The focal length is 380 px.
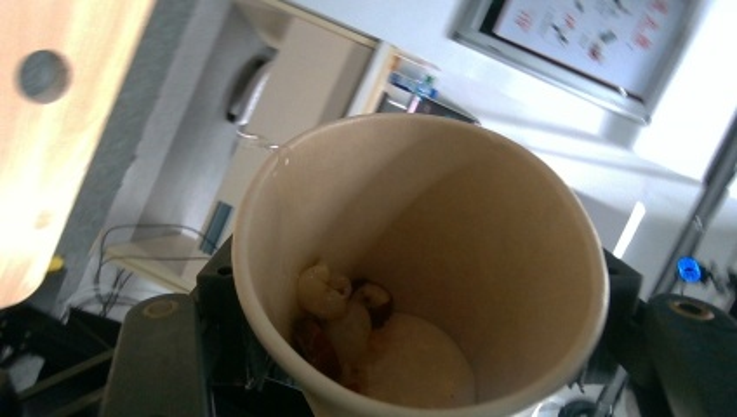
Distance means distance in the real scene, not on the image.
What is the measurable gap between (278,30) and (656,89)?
5.062ft

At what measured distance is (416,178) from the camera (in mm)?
115

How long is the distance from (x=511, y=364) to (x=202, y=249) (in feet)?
5.09

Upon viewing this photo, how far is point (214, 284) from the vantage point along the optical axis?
7.0cm

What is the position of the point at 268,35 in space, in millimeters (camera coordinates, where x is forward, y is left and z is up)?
(1853, 487, 851)

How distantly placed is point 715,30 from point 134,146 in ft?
7.09

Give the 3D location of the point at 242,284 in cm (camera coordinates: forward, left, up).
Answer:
(6.5, 2.1, -1.3)

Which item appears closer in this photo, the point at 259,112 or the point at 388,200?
the point at 388,200

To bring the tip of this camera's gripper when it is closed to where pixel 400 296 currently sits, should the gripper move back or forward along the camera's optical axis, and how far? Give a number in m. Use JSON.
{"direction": "forward", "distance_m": 0.037}

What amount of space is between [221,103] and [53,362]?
1252 millimetres

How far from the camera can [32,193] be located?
37.6 centimetres

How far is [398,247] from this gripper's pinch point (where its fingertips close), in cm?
2.8

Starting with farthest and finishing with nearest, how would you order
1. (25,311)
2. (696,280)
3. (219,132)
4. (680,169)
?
1. (219,132)
2. (696,280)
3. (680,169)
4. (25,311)

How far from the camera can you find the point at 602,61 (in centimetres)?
137.1

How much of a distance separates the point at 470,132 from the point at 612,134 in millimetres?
1589

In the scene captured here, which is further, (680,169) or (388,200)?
(680,169)

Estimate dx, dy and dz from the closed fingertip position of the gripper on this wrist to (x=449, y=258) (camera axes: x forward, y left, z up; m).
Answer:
(0.016, -0.019, -0.010)

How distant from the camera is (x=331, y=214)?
113mm

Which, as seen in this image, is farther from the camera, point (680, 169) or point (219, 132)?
point (219, 132)

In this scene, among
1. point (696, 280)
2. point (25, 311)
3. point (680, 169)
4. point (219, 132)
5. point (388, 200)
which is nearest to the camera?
point (388, 200)

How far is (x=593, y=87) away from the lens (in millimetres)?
1378

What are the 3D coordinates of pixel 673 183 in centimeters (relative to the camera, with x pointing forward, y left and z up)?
(151.2, -123.5, 10.1)

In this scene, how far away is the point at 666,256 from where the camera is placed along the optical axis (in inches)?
69.67

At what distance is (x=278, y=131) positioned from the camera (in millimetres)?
1462

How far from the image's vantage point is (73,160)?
1.336 ft

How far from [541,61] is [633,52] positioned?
32.9 cm

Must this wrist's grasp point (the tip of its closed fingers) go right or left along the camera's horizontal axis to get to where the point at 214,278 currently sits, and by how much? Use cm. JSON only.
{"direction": "left", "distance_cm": 3.7}
